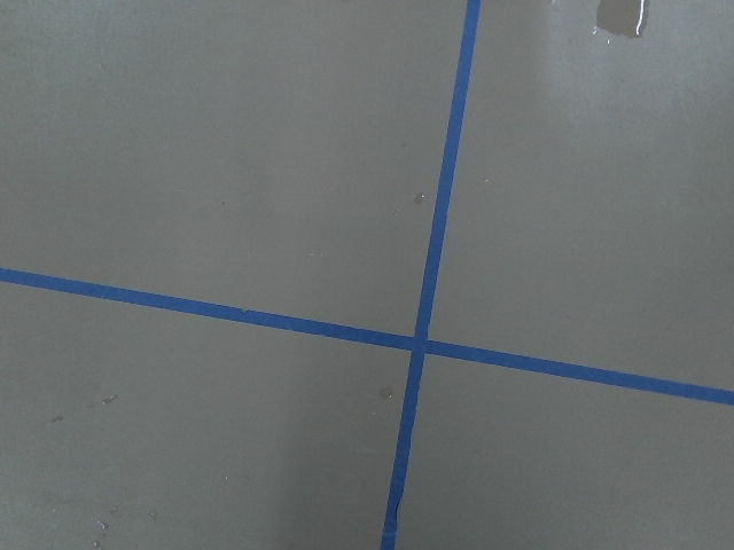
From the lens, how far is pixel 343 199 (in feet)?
1.324

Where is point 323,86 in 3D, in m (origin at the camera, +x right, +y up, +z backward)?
(-0.033, 0.147, -0.410)

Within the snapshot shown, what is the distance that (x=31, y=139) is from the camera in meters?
0.417

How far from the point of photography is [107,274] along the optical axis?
0.407 metres

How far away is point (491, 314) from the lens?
39.3 centimetres

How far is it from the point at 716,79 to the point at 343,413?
1.232 ft

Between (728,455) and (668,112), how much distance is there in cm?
25.5

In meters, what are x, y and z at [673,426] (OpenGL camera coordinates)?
(0.221, -0.108, -0.383)

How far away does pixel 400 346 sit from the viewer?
0.395 metres

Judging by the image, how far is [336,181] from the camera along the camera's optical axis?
0.405 meters

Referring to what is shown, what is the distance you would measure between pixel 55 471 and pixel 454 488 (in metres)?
0.297

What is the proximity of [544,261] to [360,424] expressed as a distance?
0.181m

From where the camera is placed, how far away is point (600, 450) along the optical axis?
1.258 ft

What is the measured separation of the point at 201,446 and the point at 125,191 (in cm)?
20.2

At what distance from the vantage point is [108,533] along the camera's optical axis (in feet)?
1.289

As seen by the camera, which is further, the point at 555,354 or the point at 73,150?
the point at 73,150

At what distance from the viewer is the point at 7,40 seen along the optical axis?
1.387 feet

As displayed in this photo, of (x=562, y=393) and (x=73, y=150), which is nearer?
(x=562, y=393)

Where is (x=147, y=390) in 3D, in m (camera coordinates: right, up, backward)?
(-0.165, -0.085, -0.399)

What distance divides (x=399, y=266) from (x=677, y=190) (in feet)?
0.700
